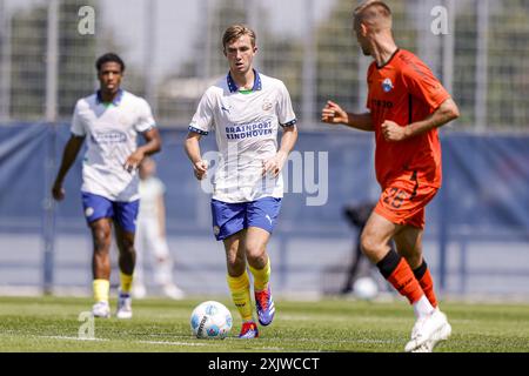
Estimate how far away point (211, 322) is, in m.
10.102
